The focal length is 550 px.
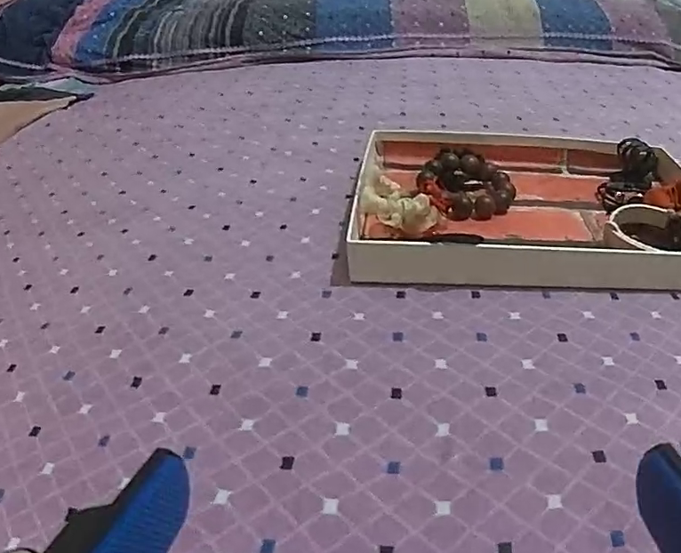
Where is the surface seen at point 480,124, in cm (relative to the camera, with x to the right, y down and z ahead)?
(18.0, -20.1, 68.3)

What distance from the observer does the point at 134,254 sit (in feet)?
1.531

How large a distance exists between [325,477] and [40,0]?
1565 mm

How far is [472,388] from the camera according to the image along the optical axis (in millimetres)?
303

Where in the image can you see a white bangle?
[649, 230]

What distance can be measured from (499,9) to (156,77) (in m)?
0.777

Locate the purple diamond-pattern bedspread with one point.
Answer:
[320, 461]

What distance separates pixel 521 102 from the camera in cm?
77.8

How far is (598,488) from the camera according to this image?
0.763ft

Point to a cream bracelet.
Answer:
(400, 211)

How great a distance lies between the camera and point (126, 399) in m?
0.313

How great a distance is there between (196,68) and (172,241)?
0.807 meters

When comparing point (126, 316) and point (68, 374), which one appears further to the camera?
point (126, 316)

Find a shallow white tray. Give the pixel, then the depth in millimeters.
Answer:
(551, 268), 375 millimeters

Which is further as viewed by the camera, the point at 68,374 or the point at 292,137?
the point at 292,137

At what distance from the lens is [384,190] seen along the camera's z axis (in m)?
0.466

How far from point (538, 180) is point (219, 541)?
0.463m

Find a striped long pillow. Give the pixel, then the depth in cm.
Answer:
(400, 17), 108.6 cm

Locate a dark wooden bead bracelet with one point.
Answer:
(467,186)

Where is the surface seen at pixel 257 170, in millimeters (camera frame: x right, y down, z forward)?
(-95, -120, 609)

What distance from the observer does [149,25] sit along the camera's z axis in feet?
3.858

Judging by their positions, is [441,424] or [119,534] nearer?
[119,534]

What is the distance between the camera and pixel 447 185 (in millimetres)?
521
